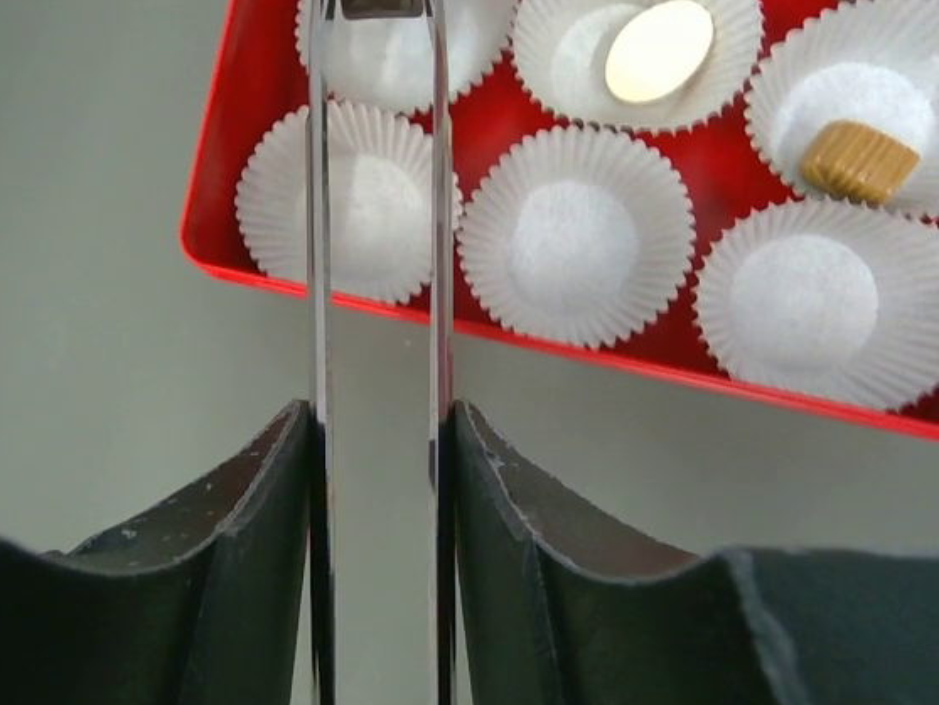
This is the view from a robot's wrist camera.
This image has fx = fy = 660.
**Is less or more of the red tray at (223, 169) found on the photo's left half than on its right half?**
more

**To look directly at the red tray at (223, 169), should a person facing the camera head-on turn left or right?**
right

